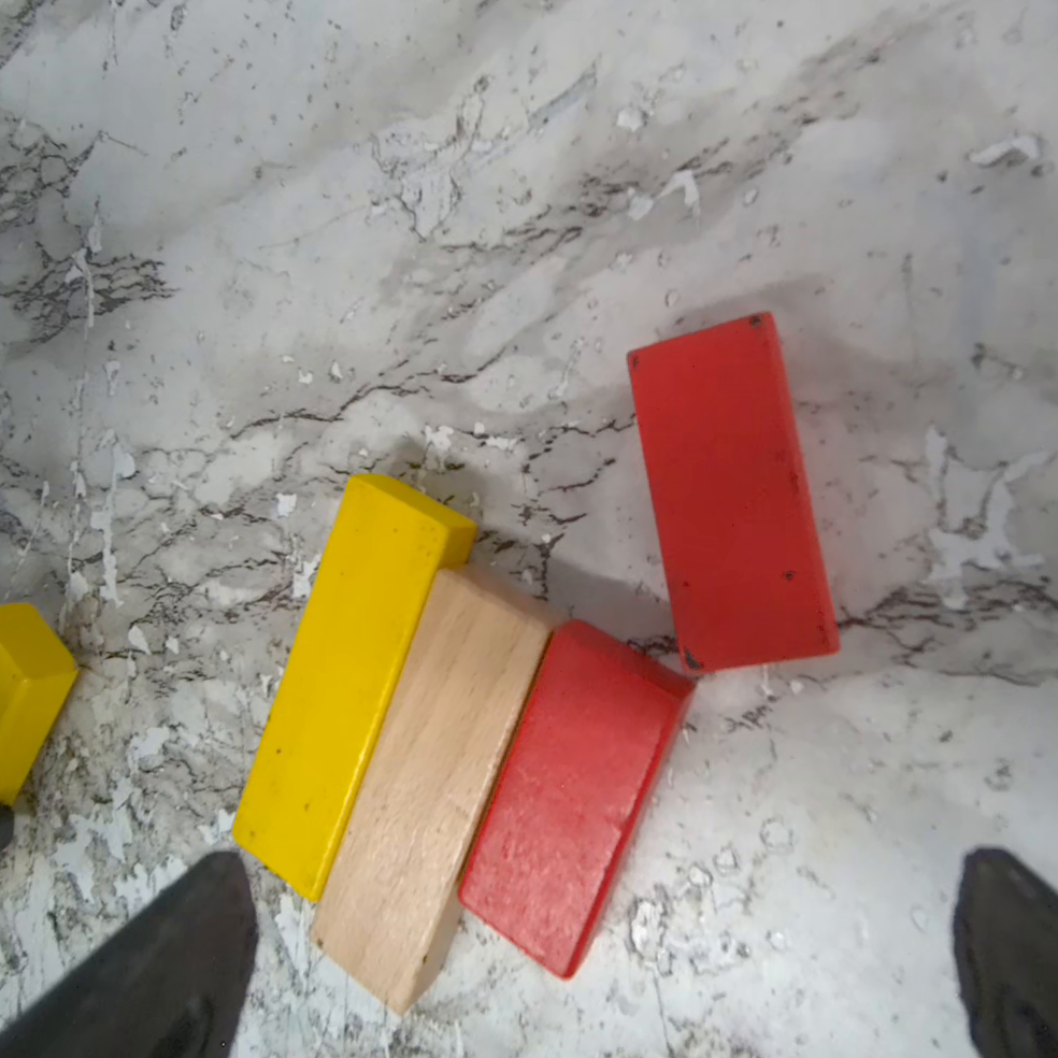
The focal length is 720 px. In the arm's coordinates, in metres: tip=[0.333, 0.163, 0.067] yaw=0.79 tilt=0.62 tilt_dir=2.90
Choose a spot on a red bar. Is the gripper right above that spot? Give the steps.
Red bar: pixel (604, 710)
Spot straight below the gripper: (691, 760)
Error right in the image ≈ -0.015 m
Error up in the image ≈ 0.011 m
Image right, in the arm's axes = (cos(yaw), sin(yaw)) = (cos(0.79), sin(0.79)) = (0.704, 0.710)
Image up, in the arm's axes = (-sin(yaw), cos(yaw)) = (-0.710, 0.704)
Move = error right × image right + error up × image up = -0.015 × (0.704, 0.710) + 0.011 × (-0.710, 0.704) = (-0.018, -0.003) m
Target = tip + move = (0.333, 0.163) + (-0.018, -0.003) = (0.315, 0.160) m
Distance to move = √((-0.018)² + (-0.003)²) = 0.018 m
Lined up (within 0.02 m)? 0.018 < 0.02, so yes
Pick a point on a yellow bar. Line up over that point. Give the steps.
Yellow bar: pixel (397, 534)
Spot straight below the gripper: (691, 760)
Error right in the image ≈ -0.065 m
Error up in the image ≈ 0.044 m
Image right, in the arm's axes = (cos(yaw), sin(yaw)) = (cos(0.79), sin(0.79)) = (0.704, 0.710)
Image up, in the arm's axes = (-sin(yaw), cos(yaw)) = (-0.710, 0.704)
Move = error right × image right + error up × image up = -0.065 × (0.704, 0.710) + 0.044 × (-0.710, 0.704) = (-0.077, -0.015) m
Target = tip + move = (0.333, 0.163) + (-0.077, -0.015) = (0.256, 0.148) m
Distance to move = √((-0.077)² + (-0.015)²) = 0.078 m
Lined up already (within 0.02 m)? 0.078 ≥ 0.02, so no
